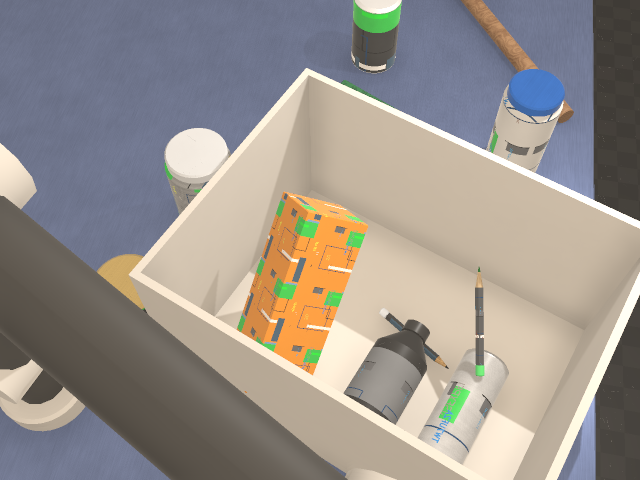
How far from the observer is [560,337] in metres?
0.86

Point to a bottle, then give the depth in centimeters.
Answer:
(391, 372), 76.8 centimeters

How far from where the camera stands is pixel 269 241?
2.508 feet

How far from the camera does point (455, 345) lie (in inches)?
33.54

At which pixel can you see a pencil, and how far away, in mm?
(479, 325), 769 mm

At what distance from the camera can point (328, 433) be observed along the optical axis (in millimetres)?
692

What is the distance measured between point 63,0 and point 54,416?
0.70 m

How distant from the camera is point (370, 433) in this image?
0.61 m

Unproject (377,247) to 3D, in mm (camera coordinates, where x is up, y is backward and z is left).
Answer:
(-10, -921, -73)

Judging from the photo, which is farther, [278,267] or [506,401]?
[506,401]

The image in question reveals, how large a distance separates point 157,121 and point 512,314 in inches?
21.87

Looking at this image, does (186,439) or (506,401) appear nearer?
(186,439)

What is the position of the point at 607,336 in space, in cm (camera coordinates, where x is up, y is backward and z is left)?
(-8.5, -64.0, -25.5)

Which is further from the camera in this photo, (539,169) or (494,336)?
(539,169)

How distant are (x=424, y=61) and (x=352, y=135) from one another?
13.04 inches

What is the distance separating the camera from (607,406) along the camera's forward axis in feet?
5.04

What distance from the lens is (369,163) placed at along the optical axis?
0.84 m

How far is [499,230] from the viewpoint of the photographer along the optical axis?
31.62 inches

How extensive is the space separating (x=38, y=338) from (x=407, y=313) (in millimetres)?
560
